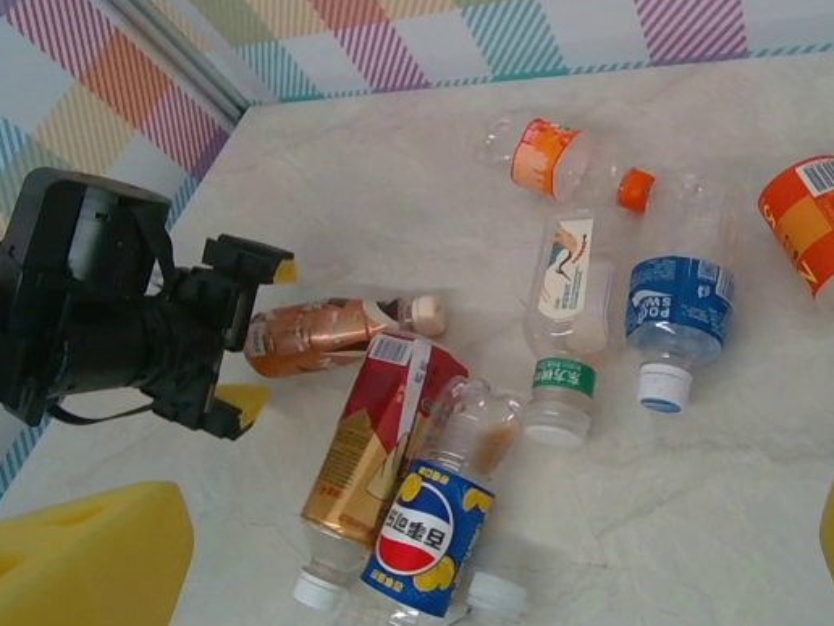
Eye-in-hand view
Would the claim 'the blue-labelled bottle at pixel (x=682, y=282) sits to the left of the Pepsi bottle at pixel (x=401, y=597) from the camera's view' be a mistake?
Yes.
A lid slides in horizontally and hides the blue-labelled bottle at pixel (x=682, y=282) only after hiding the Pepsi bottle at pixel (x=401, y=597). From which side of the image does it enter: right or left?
Left.
